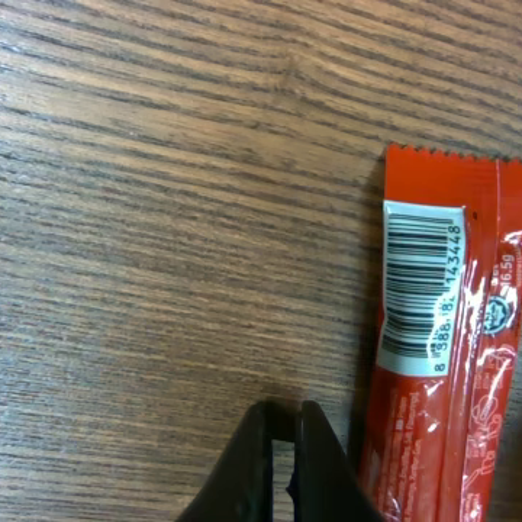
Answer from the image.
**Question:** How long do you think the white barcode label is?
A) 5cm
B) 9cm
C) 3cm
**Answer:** C) 3cm

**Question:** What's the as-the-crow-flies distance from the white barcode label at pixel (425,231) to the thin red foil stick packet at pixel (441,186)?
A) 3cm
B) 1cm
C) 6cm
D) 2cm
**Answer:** B) 1cm

